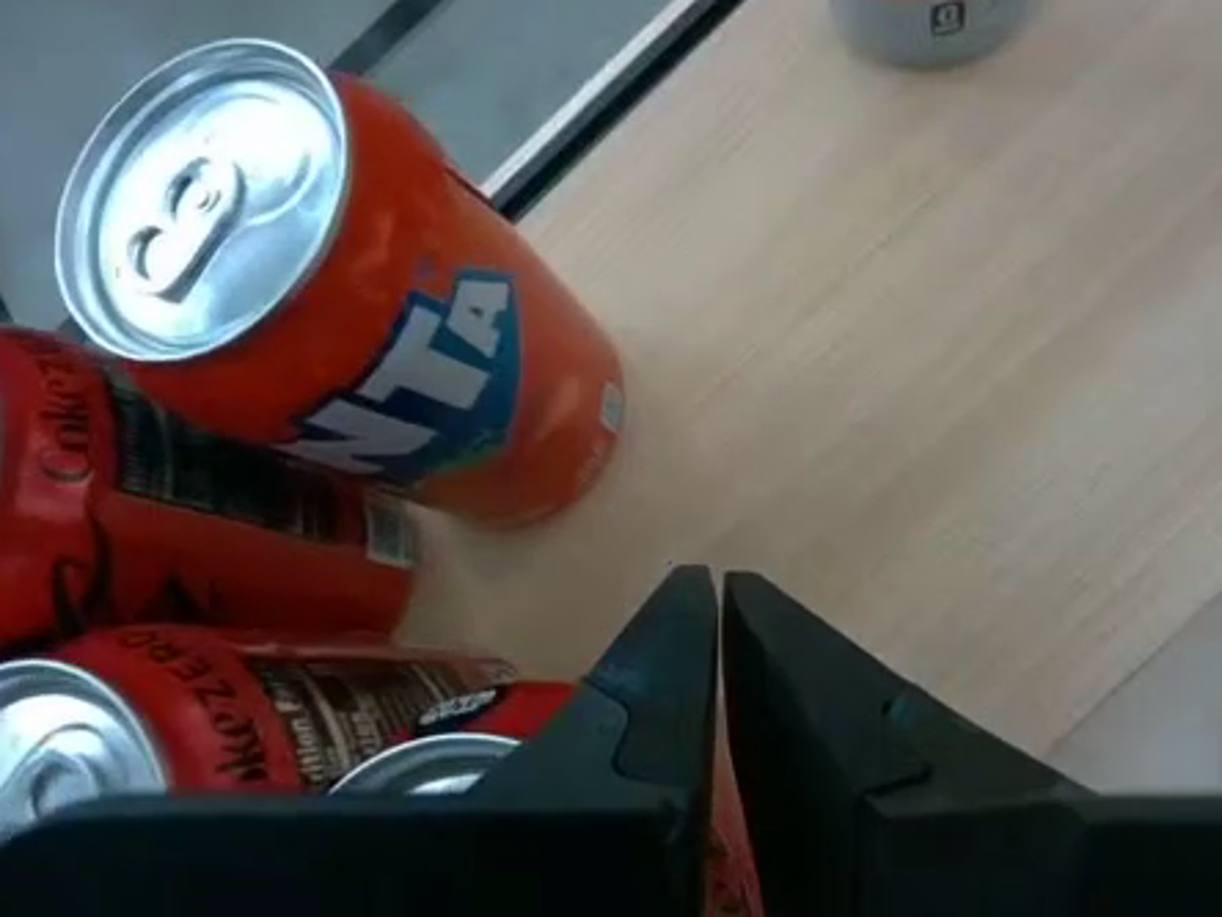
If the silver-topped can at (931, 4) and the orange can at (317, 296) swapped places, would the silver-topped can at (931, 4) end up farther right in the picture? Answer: No
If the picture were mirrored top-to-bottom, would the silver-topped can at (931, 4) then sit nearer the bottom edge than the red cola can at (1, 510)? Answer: Yes
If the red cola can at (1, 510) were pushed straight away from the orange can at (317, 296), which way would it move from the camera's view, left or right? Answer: Left
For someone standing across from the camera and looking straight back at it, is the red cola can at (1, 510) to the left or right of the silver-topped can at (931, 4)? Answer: Right
